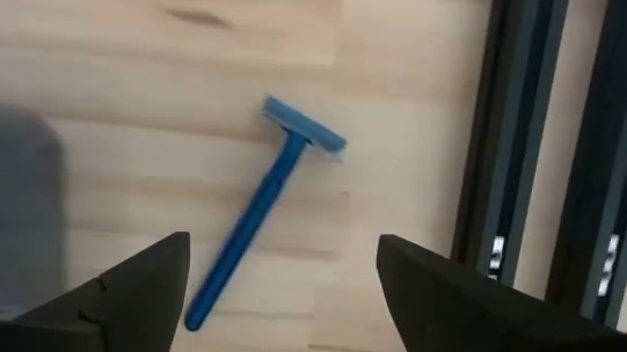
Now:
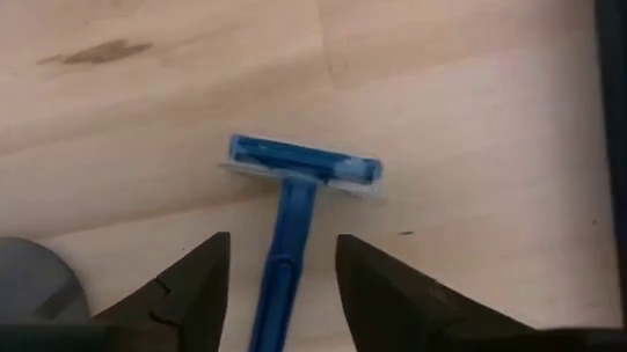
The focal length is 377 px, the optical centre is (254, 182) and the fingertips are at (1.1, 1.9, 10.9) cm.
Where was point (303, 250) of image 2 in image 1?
[287, 177]
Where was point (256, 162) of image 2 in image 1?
[275, 116]
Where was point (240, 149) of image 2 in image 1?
[267, 105]
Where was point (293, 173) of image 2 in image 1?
[297, 129]
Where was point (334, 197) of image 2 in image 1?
[311, 155]
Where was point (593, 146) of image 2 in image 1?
[457, 170]
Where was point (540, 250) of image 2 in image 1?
[414, 216]
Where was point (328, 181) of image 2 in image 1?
[313, 143]
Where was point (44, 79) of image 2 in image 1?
[151, 18]
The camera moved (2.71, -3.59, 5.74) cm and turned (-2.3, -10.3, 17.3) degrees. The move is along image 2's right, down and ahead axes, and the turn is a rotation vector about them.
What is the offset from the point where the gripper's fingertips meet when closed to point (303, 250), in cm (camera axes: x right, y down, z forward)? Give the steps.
In image 1: (287, 177)
Lens distortion: small
Without the rotation = (287, 177) rotated by (2.3, 10.3, -17.3) degrees = (351, 141)
Shift in y = 141 - 250 = -109 px
Pixels from centre = 141 - 182 = -41 px
Depth = (focal length · move down - pixels from centre · move ahead) / shift = (377 · (-3.59) - (-41) · 5.74) / (-109) = (-1353.43 - (-235.34)) / (-109) = -1118.09 / (-109) = 10.3 cm
Right of the camera = (x - centre x) · depth / focal length = (303 - 254) · 10.3 / 377 = 1.3 cm
Down from the camera = (y - centre y) · depth / focal length = (250 - 182) · 10.3 / 377 = 1.9 cm
Offset = (right, down, depth) - fingertips = (1.3, 1.9, 10.3) - (1.1, 1.9, 10.9) = (0.2, 0.0, -0.6) cm
If I closed now, would that point be between the fingertips? yes
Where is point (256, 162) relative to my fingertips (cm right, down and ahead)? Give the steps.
In image 1: (275, 116)
Lens distortion: small
Without the rotation = (275, 116) rotated by (2.3, 10.3, -17.3) degrees = (320, 85)
Shift in y = 85 - 162 = -77 px
Pixels from centre = 85 - 182 = -97 px
Depth = (focal length · move down - pixels from centre · move ahead) / shift = (377 · (-3.59) - (-97) · 5.74) / (-77) = (-1353.43 - (-556.78)) / (-77) = -796.65 / (-77) = 10.3 cm
Right of the camera = (x - centre x) · depth / focal length = (256 - 254) · 10.3 / 377 = 0.1 cm
Down from the camera = (y - centre y) · depth / focal length = (162 - 182) · 10.3 / 377 = -0.5 cm
Offset = (right, down, depth) - fingertips = (0.1, -0.5, 10.3) - (1.1, 1.9, 10.9) = (-1.0, -2.4, -0.6) cm
If I closed now, would that point be between the fingertips? no
